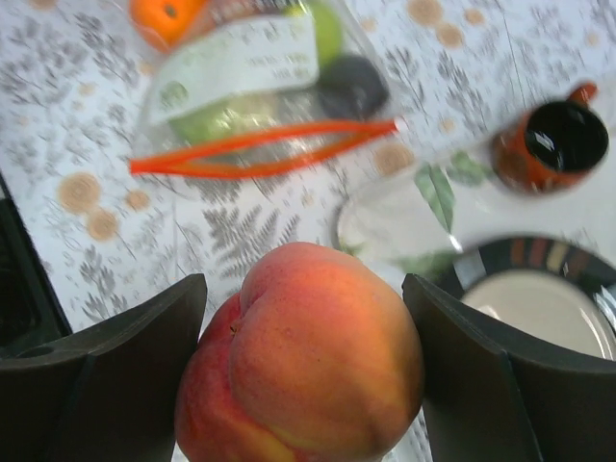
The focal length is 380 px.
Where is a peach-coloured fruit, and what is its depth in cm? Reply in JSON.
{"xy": [304, 372], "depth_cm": 9.3}
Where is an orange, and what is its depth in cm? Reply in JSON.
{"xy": [164, 21], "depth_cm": 32.0}
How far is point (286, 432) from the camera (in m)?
0.093
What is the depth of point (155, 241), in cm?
34.8
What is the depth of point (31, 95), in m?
0.371
